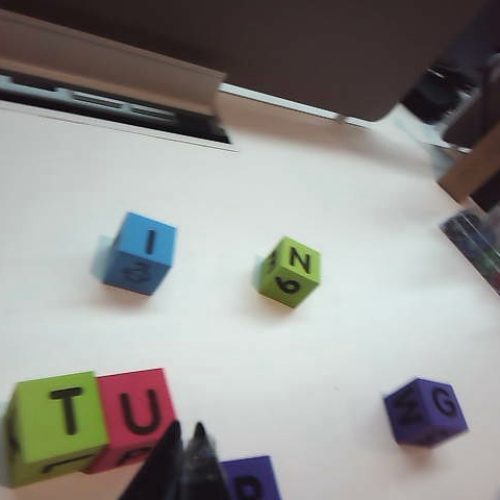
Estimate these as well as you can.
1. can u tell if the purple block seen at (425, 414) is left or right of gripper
It's right for the purple block seen at (425, 414).
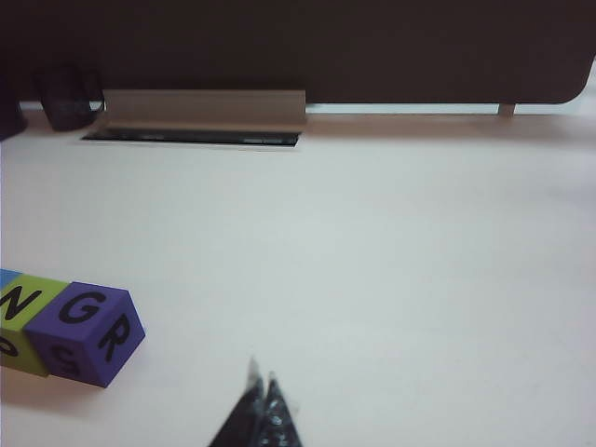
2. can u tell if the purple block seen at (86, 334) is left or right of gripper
It's left for the purple block seen at (86, 334).
